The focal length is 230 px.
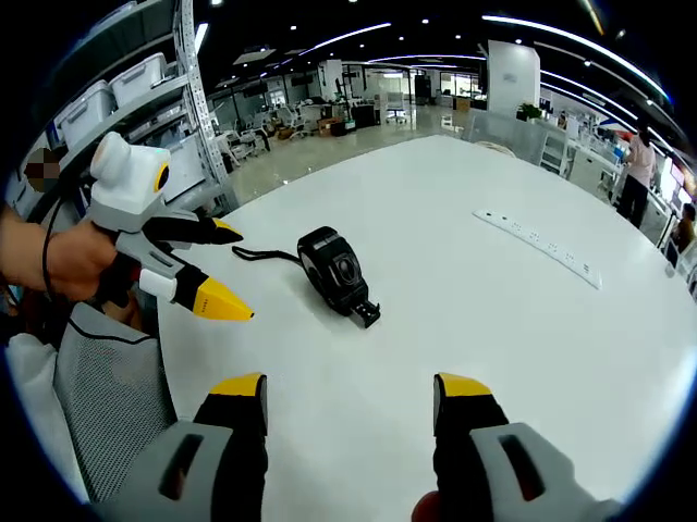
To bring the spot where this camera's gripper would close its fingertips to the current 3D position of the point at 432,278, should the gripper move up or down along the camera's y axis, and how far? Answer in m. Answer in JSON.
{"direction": "up", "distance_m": 0.048}

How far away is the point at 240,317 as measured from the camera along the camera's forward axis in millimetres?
167

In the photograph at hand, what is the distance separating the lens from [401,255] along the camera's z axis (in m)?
0.335

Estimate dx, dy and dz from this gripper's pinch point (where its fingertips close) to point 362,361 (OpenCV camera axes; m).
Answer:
(0.005, 0.036, 0.102)

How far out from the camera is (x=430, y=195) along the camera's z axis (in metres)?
0.460

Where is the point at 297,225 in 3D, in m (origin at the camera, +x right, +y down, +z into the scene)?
(-0.106, -0.082, 0.429)

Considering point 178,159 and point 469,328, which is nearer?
point 469,328

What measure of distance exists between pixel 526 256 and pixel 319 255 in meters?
0.327

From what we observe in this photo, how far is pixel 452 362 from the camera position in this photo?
0.211m

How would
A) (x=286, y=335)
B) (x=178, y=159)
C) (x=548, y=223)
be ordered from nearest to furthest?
(x=286, y=335) → (x=548, y=223) → (x=178, y=159)

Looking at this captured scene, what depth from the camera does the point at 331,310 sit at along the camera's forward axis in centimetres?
27.9

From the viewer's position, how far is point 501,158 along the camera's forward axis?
0.659 meters

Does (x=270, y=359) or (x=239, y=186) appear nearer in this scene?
(x=270, y=359)

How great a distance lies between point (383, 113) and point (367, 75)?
1.173 meters

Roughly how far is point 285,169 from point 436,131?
3160 millimetres

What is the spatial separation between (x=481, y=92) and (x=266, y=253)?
6233mm

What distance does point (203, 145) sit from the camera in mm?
772

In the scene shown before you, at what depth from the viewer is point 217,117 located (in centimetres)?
396.4

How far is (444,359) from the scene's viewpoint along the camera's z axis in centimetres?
21.5

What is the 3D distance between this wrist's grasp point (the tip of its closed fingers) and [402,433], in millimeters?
107

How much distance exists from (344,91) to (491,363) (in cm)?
596.7

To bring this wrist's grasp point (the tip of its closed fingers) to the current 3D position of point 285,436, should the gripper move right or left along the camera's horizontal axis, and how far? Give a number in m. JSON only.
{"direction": "left", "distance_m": 0.069}

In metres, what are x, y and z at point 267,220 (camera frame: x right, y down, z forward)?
(-0.183, -0.103, 0.463)

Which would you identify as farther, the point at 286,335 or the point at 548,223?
the point at 548,223

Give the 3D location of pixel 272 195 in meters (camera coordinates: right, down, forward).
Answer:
(-0.210, -0.192, 0.558)

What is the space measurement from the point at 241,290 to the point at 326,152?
3.540 meters

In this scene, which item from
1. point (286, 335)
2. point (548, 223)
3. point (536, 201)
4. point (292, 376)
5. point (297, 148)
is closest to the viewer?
point (292, 376)
